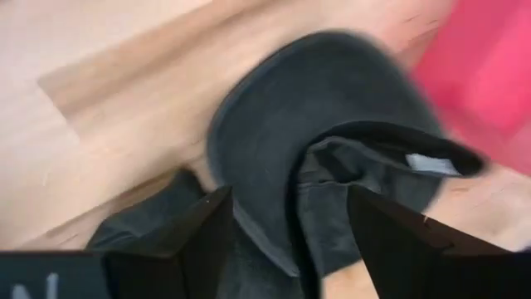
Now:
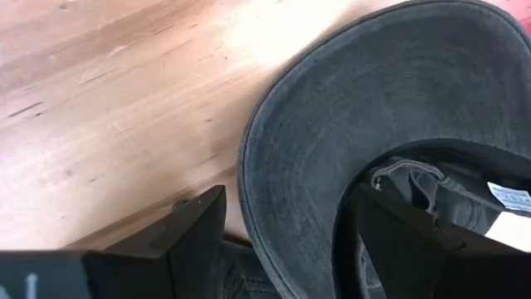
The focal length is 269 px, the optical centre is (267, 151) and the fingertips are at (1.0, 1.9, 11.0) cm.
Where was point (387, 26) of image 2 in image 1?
[297, 51]
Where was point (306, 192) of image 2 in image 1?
[260, 163]
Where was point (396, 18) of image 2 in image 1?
[300, 46]
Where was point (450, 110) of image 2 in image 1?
[356, 104]
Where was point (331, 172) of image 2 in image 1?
[279, 149]
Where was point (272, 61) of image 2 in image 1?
[232, 76]
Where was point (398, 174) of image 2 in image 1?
[328, 147]
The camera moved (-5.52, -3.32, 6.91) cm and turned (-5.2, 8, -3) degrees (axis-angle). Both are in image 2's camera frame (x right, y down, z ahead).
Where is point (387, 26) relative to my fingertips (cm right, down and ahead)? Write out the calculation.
Same point in image 1: (297, 51)
Lens distortion: small
Without the rotation = (297, 51) rotated by (5.2, -8, 3) degrees = (266, 24)
Parallax in x = 266 - 387 = -121 px
Pixels from centre = 266 - 267 = -1 px
Depth = (focal length * move right - pixels from centre * move ahead) / parallax = (269 * (-5.52) - (-1) * 6.91) / (-121) = (-1484.88 - (-6.91)) / (-121) = -1477.97 / (-121) = 12.2 cm
Right of the camera = (x - centre x) * depth / focal length = (387 - 267) * 12.2 / 269 = 5.4 cm
Down from the camera = (y - centre y) * depth / focal length = (26 - 151) * 12.2 / 269 = -5.7 cm
Offset = (right, down, depth) - fingertips = (5.4, -5.7, 12.2) - (1.0, 1.9, 11.0) = (4.4, -7.6, 1.2) cm
Between the fingers? no
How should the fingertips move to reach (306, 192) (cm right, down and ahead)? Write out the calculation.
Same point in image 1: (260, 163)
Lens distortion: small
Without the rotation = (260, 163) rotated by (5.2, -8, 3) degrees = (222, 137)
Parallax in x = 222 - 306 = -84 px
Pixels from centre = 222 - 267 = -45 px
Depth = (focal length * move right - pixels from centre * move ahead) / parallax = (269 * (-5.52) - (-45) * 6.91) / (-84) = (-1484.88 - (-310.95)) / (-84) = -1173.93 / (-84) = 14.0 cm
Right of the camera = (x - centre x) * depth / focal length = (306 - 267) * 14.0 / 269 = 2.0 cm
Down from the camera = (y - centre y) * depth / focal length = (192 - 151) * 14.0 / 269 = 2.1 cm
Offset = (right, down, depth) - fingertips = (2.0, 2.1, 14.0) - (1.0, 1.9, 11.0) = (1.0, 0.2, 3.0) cm
Between the fingers? no
